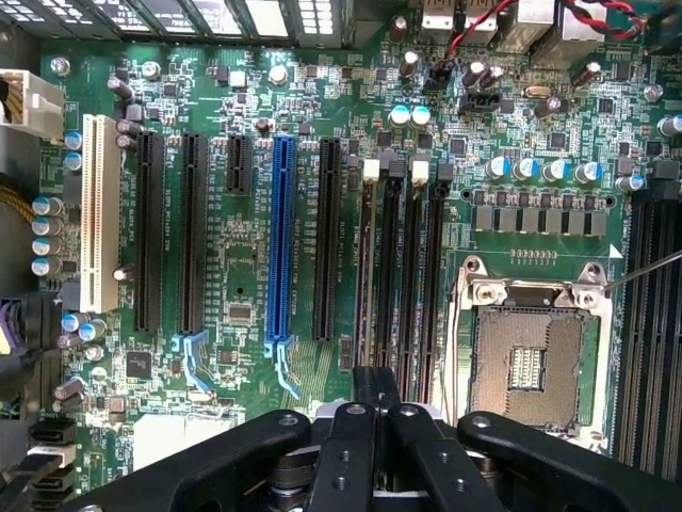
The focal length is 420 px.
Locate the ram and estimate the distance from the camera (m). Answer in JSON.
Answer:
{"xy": [368, 277], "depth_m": 0.193}

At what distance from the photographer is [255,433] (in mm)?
98

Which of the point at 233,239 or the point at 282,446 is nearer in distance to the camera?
the point at 282,446

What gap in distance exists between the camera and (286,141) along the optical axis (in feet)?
0.60

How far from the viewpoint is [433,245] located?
19.1cm

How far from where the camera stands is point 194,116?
0.631 ft

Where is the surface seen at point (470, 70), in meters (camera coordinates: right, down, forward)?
(0.056, -0.082, 0.180)

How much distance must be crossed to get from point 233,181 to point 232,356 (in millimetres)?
81

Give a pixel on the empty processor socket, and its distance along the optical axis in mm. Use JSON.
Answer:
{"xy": [528, 364], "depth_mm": 195}

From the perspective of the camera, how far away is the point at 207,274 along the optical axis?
0.644 feet

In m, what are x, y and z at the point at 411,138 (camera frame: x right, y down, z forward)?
(0.033, -0.056, 0.192)

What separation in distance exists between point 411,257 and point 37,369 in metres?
0.17

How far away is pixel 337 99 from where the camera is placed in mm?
192

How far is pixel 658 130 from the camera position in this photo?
0.19 metres

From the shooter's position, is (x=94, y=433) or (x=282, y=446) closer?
(x=282, y=446)

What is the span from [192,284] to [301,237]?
0.175 ft

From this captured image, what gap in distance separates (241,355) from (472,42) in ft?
0.58

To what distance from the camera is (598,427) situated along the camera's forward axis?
0.20 meters

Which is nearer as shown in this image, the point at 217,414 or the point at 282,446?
the point at 282,446
